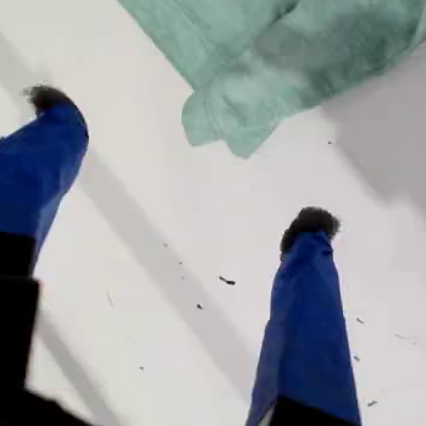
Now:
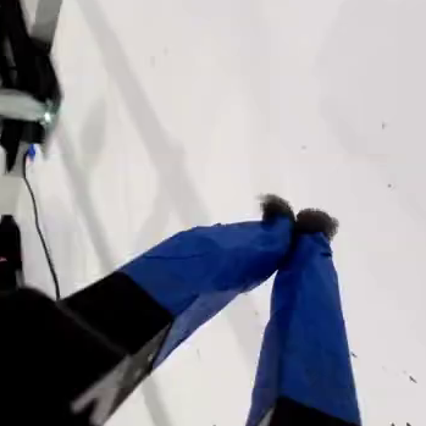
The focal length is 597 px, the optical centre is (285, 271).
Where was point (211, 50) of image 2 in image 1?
out of view
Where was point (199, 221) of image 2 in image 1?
[89, 159]
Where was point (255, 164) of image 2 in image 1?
[160, 104]
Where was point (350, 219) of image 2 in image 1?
[286, 172]
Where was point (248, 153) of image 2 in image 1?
[148, 91]
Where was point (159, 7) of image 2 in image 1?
out of view
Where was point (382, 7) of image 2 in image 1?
out of view
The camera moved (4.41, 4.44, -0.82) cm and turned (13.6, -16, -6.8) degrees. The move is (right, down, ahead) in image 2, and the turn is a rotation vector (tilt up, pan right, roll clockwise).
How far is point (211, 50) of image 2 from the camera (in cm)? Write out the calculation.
Match in image 1: out of view, so can't triangulate
Estimated depth ≈ 32.5 cm
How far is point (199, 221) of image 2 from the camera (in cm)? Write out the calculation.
Match in image 1: (89, 159)
Lens distortion: small
Corrected for the turn = (89, 159) rotated by (-13.6, 16, 6.8) degrees = (270, 293)
Shift in y = 293 − 221 = 72 px
Pixels from centre = 293 − 271 = 22 px
Depth = (focal length × move down − pixels from centre × move ahead) ÷ shift = (597 × 4.44 − 22 × (-0.82)) ÷ 72 = (2650.68 − (-18.04)) ÷ 72 = 2668.72 ÷ 72 = 37.1 cm
